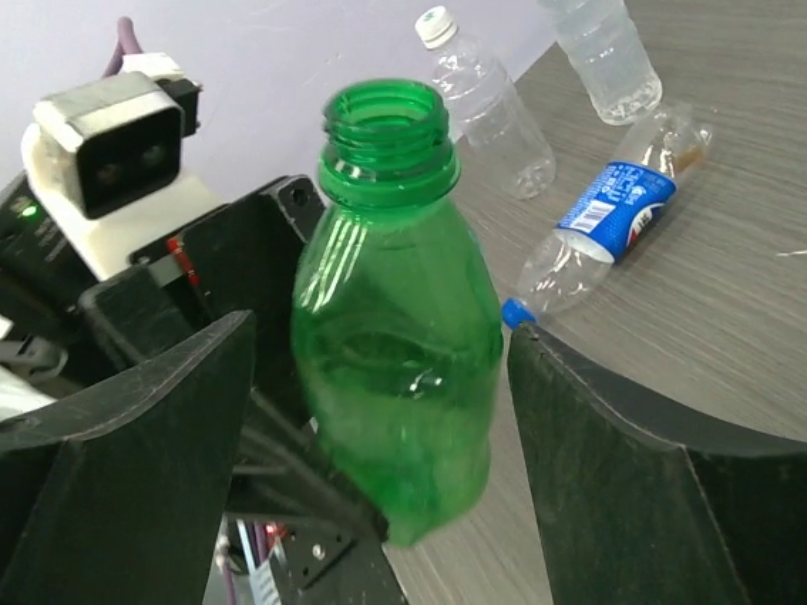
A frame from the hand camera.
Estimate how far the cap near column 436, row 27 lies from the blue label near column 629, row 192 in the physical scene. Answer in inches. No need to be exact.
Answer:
Looks like 8 inches.
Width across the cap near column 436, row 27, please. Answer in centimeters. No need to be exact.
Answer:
3 centimeters, roughly.
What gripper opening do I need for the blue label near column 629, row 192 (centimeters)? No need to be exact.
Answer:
Somewhere near 7 centimeters.
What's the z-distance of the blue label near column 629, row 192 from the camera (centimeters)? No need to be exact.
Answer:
45 centimeters or so.
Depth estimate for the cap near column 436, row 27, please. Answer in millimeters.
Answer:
467 millimeters or so.
